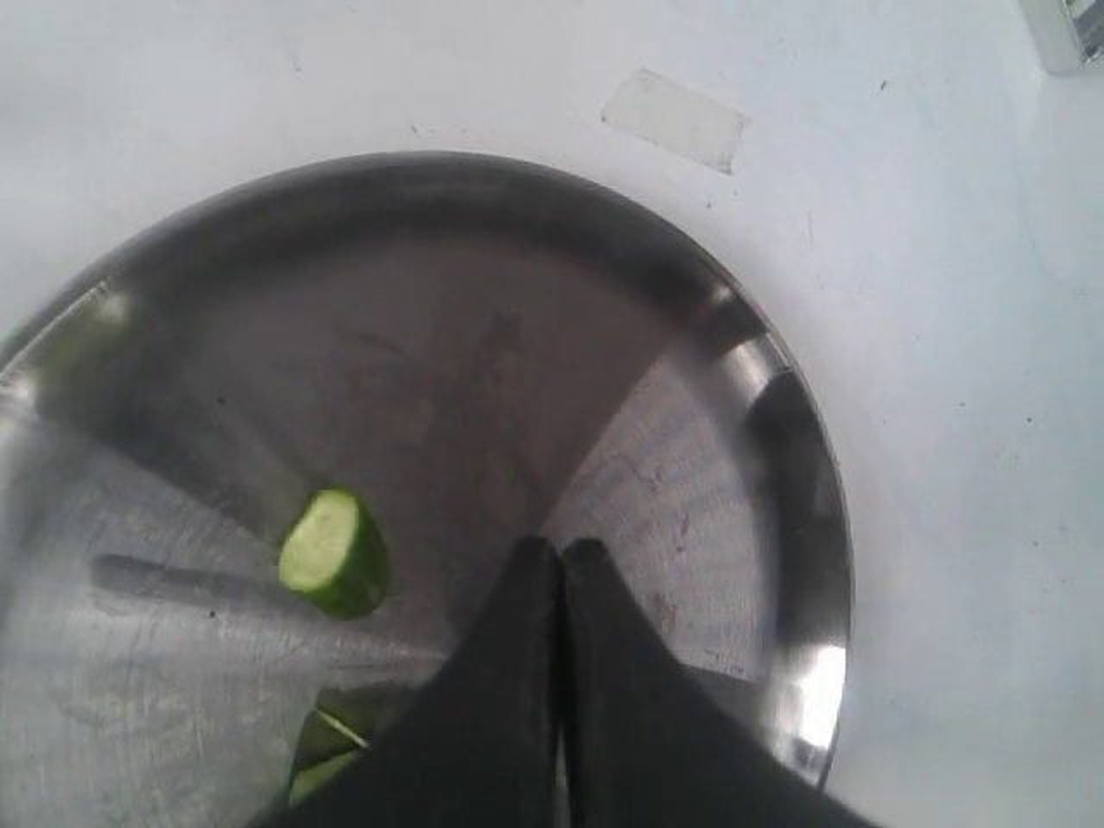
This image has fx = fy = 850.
the depth at the green vegetable? Answer in a sentence. Answer: Relative to the camera, the green vegetable sits at a depth of 196 millimetres.
the depth at the plate? Answer in a sentence. Answer: Relative to the camera, the plate sits at a depth of 228 millimetres.
Find the distance between the plate near (520, 328) and the green vegetable near (335, 552). Answer in a sentence. Answer: The segment joining the plate and the green vegetable has a length of 75 millimetres.
open gripper how much for the green vegetable? Answer in a sentence. Answer: The physical width of the green vegetable comes out to 27 millimetres.
